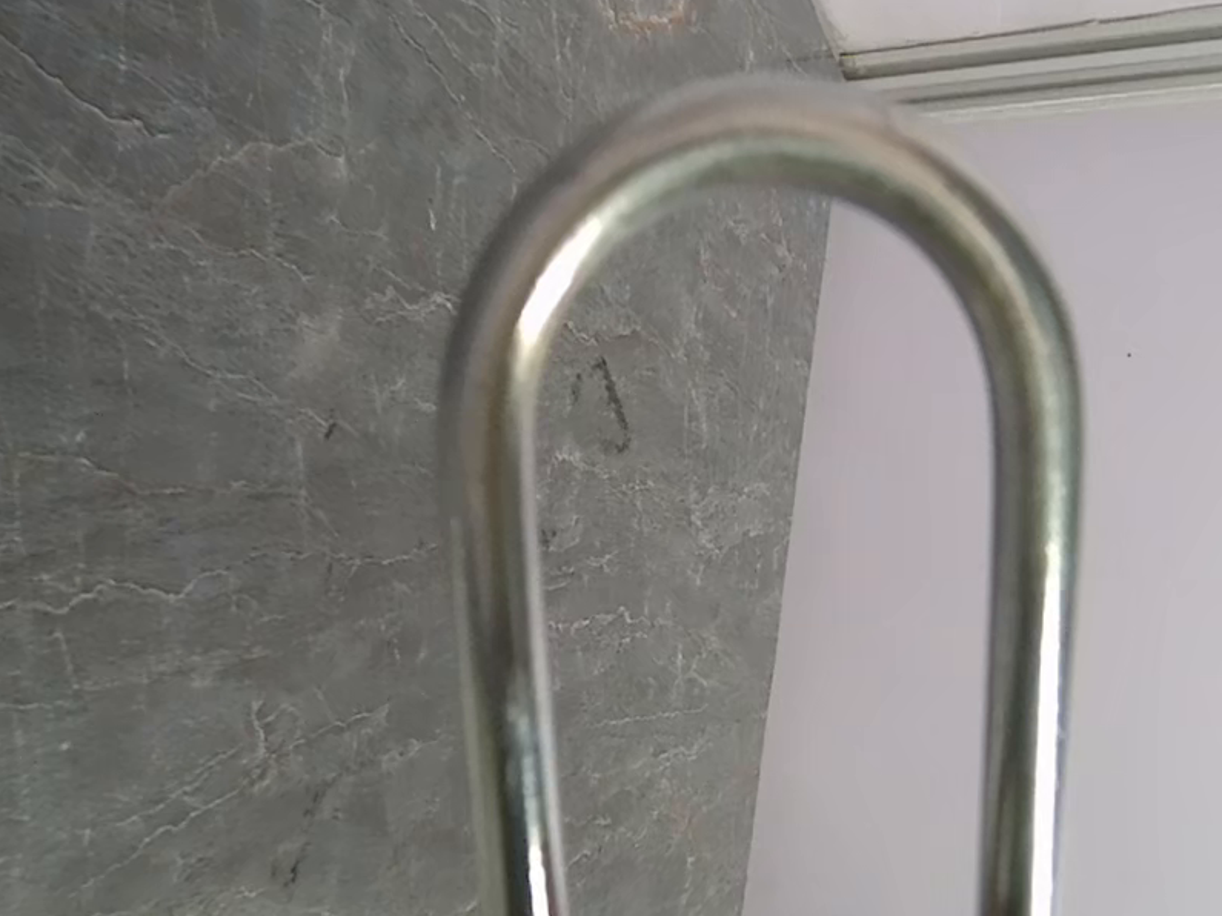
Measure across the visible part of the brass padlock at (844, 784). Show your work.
Real size ≈ 4.5 cm
Opposite edges: (474, 784), (1061, 784)
Size in pixels = 1061 - 474 = 587 px
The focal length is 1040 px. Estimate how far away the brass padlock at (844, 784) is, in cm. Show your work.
Distance from the camera = focal length · real size / size in pixels = 1040 · 4.5 / 587 = 8.0 cm
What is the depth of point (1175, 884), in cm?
58.7
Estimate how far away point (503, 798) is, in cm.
7.9
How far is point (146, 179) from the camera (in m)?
0.234
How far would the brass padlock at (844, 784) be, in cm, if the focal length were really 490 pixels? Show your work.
Distance from the camera = focal length · real size / size in pixels = 490 · 4.5 / 587 = 3.8 cm
